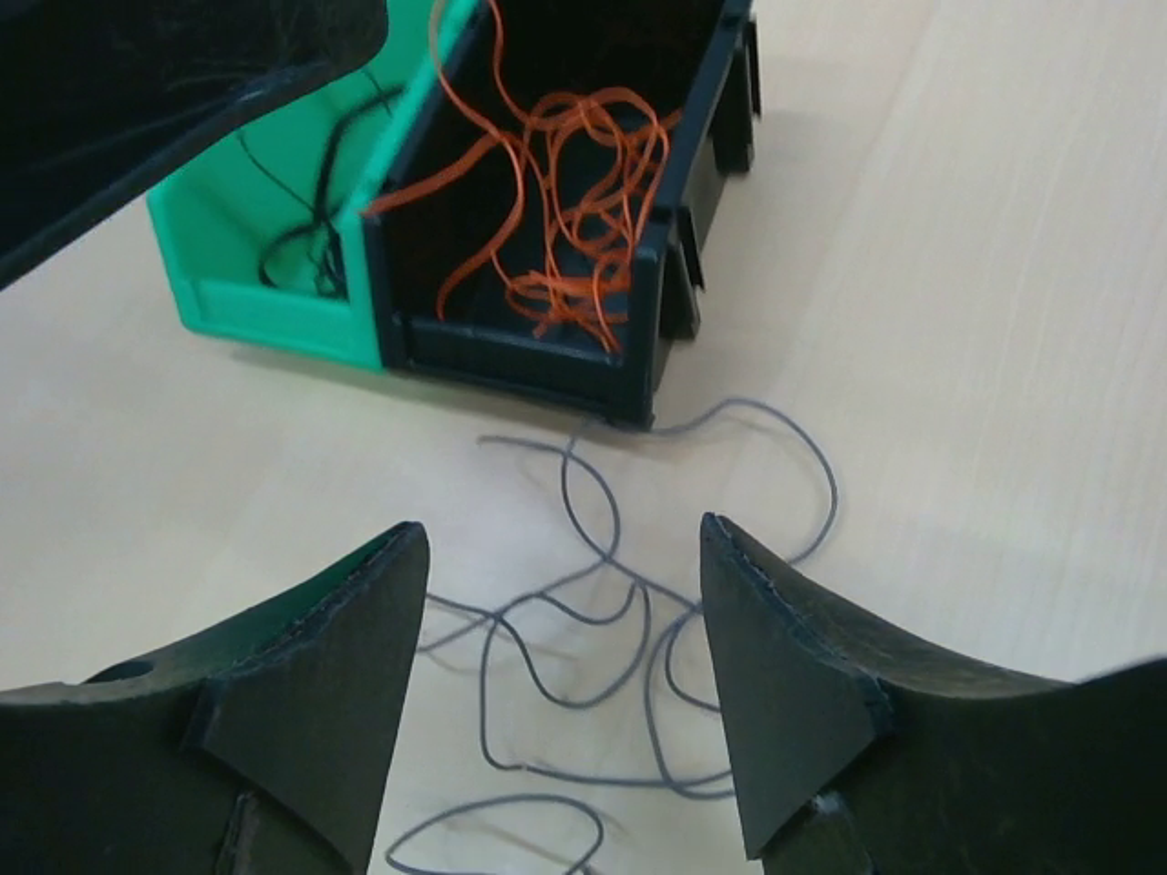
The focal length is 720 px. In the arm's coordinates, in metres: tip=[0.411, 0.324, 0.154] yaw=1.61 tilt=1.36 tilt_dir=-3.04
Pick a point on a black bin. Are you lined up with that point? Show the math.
Black bin: at (682, 53)
Going straight down, the gripper lands at: (666, 651)
Offset right in the picture ~ 0.032 m
Offset up in the picture ~ 0.254 m
Picture right, in the arm's axes = (cos(yaw), sin(yaw)) = (cos(1.61), sin(1.61)) = (-0.039, 0.999)
Picture up, in the arm's axes = (-sin(yaw), cos(yaw)) = (-0.999, -0.039)
Move = offset right * picture right + offset up * picture up = 0.032 * (-0.039, 0.999) + 0.254 * (-0.999, -0.039) = (-0.255, 0.022) m
Goal = tip + move = (0.411, 0.324) + (-0.255, 0.022) = (0.156, 0.346) m
Length of the move = sqrt((-0.255)**2 + 0.022**2) = 0.256 m
Lined up (within 0.02 m)? 0.256 >= 0.02, so no
